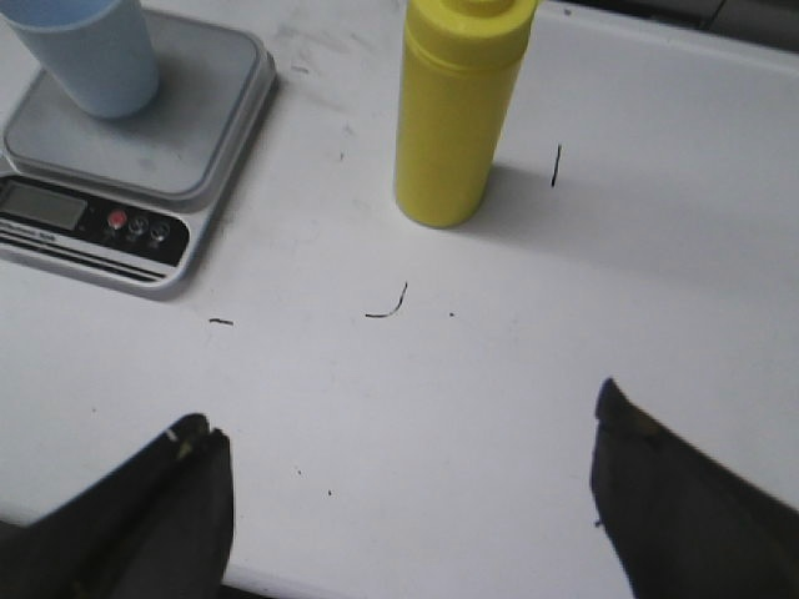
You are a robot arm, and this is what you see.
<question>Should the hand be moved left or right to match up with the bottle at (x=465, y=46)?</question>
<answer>right</answer>
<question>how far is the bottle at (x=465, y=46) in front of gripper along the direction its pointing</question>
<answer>203 mm</answer>
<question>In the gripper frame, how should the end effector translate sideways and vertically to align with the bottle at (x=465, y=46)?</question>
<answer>27 mm right, then 74 mm up</answer>
